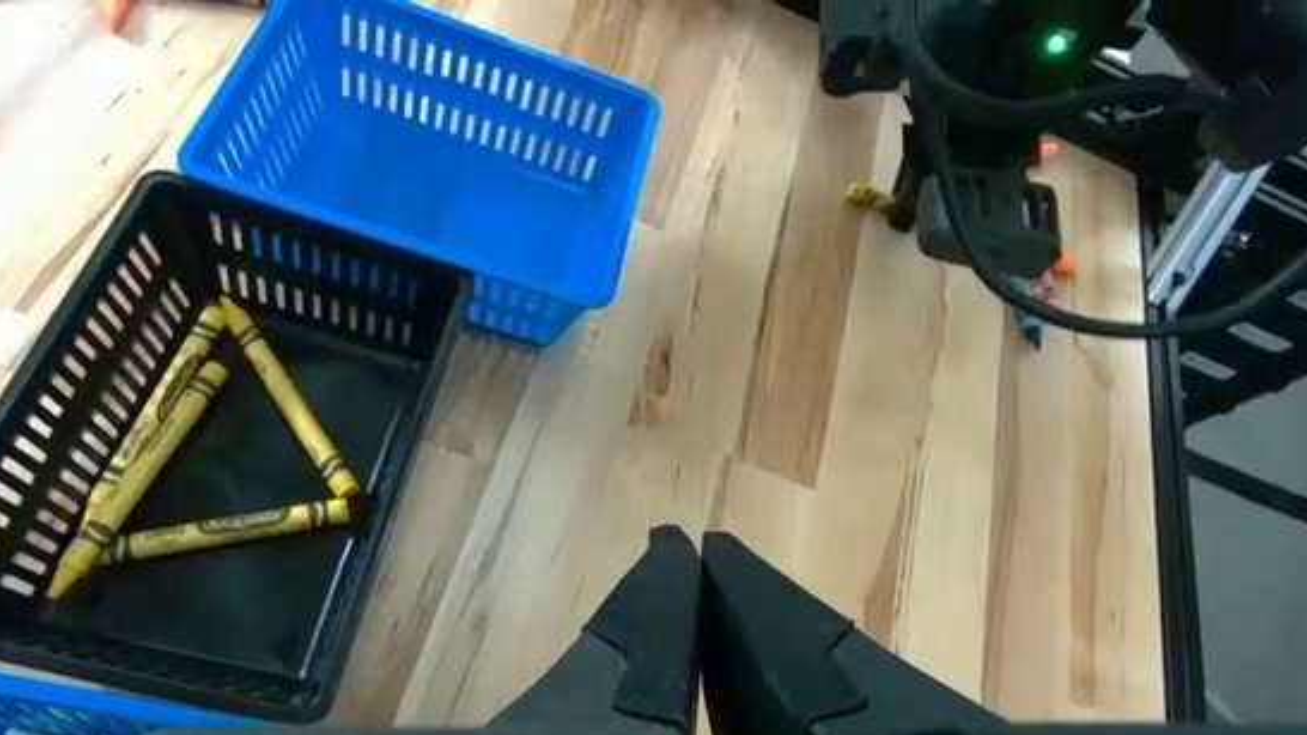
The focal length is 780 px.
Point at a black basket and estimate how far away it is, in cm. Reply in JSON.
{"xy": [5, 532], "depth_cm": 22.0}
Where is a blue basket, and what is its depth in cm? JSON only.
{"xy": [556, 216], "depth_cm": 35.7}
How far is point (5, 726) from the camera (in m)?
0.211
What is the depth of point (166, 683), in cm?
20.0
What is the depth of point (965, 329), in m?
0.405
